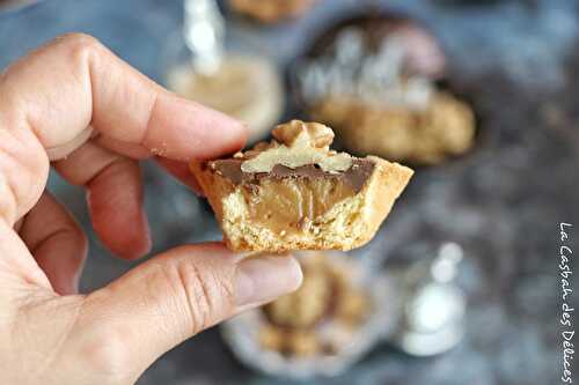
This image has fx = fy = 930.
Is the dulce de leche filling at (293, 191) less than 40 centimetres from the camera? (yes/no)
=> yes
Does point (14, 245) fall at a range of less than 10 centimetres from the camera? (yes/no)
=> no
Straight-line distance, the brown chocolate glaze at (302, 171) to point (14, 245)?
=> 7.7 centimetres
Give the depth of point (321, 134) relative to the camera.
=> 25.7 centimetres
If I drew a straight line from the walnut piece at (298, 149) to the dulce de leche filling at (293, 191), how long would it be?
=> 1.2 centimetres
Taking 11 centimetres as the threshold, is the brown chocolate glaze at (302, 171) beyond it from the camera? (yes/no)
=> yes
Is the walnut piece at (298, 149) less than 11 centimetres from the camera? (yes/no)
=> no
